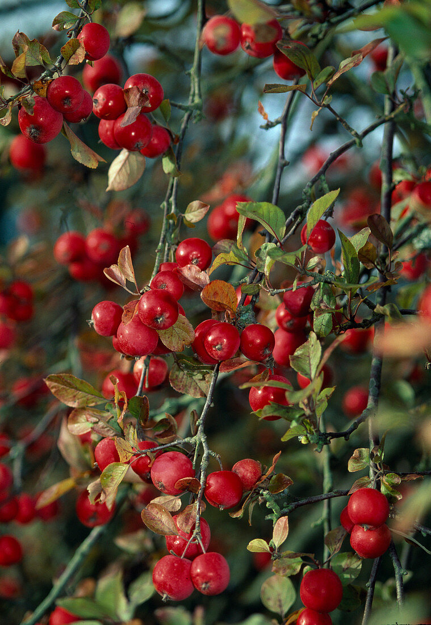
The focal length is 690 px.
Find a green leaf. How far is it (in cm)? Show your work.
Position in the image: (73, 391)
Endpoints: (45, 379), (105, 400)
Size in pixels = √((105 − 45)² + (400 − 379)²) = 64 px
Real size ≈ 3.8 cm
Distance = focal length × real size ÷ size in pixels = 690 × 3.8 ÷ 64 = 41.0 cm
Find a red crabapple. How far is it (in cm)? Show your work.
Position in the image: (41, 121)
Endpoints: (18, 112), (61, 129)
Size in pixels = √((61 − 18)² + (129 − 112)²) = 46 px
Real size ≈ 2.6 cm
Distance = focal length × real size ÷ size in pixels = 690 × 2.6 ÷ 46 = 39.0 cm
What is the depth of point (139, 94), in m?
0.409
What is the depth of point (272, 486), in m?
0.379
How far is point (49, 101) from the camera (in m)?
0.400
